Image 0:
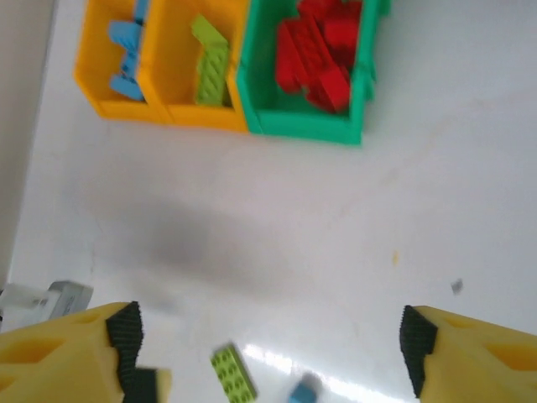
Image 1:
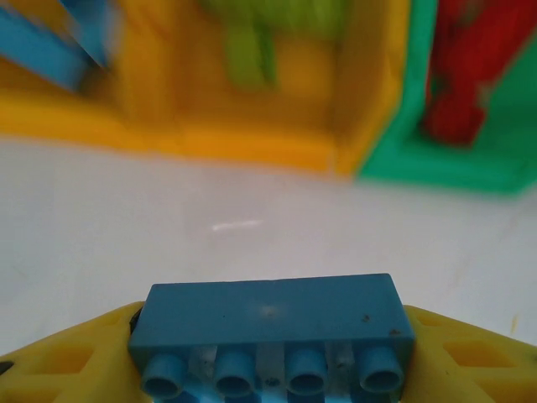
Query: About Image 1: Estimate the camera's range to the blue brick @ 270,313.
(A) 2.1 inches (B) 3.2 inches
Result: (B)
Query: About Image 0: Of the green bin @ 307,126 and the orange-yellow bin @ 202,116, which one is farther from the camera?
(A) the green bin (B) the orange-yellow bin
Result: (B)
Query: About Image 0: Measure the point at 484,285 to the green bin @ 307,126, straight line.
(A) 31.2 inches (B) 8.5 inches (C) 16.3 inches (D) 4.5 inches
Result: (B)
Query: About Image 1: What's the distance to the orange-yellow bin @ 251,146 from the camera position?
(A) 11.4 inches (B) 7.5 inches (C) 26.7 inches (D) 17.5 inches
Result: (B)
